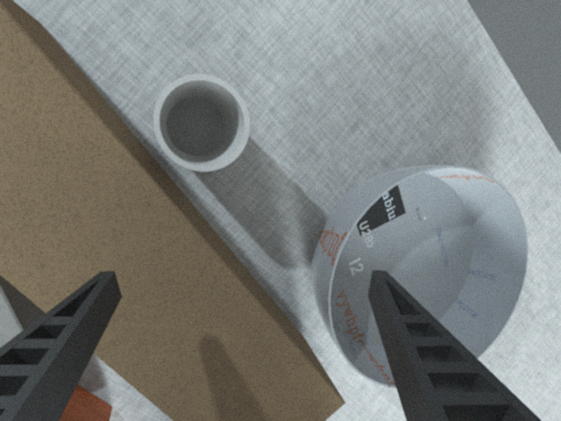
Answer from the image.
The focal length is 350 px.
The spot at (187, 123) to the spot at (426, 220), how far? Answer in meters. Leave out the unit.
0.18
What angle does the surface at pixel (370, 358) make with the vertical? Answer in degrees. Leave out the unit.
10
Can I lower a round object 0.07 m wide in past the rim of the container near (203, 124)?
no
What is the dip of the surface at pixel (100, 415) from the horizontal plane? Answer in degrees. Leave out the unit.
90
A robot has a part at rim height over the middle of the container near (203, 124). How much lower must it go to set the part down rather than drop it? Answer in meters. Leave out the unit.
0.05
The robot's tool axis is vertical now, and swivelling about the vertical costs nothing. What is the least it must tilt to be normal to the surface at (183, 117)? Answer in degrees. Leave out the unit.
0
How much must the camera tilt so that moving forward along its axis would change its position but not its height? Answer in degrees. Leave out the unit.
70
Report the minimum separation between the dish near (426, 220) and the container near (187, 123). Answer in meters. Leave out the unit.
0.08
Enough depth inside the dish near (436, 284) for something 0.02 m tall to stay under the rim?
yes
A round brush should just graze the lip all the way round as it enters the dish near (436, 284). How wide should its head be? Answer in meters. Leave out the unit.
0.15
